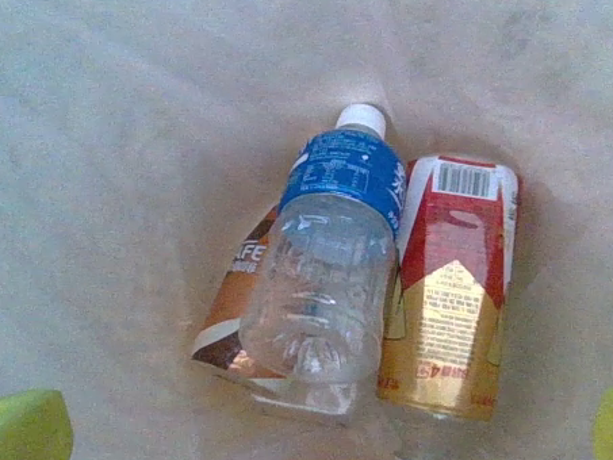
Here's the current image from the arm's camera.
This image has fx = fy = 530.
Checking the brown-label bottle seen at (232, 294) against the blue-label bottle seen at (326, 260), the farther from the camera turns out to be the brown-label bottle.
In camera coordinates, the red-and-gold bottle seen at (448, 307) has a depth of 274 millimetres.
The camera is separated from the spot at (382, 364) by 285 millimetres.
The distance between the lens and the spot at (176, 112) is 244 millimetres.
